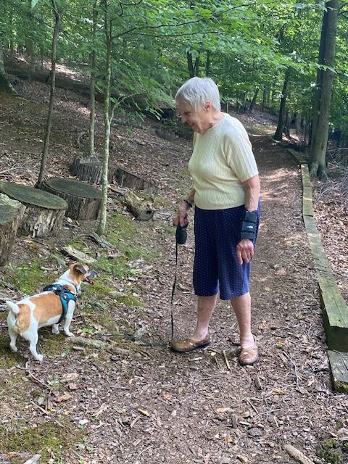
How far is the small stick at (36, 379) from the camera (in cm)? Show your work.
Edges: (25, 362), (51, 391)
Real size: about 23.5 cm
Size in the image = sqrt((51 - 25)^2 + (391 - 362)^2) = 39 px
Focal length: about 430 px
Depth = focal length * real size / size in the image = 430 * 23.5 / 39 = 259.1 cm
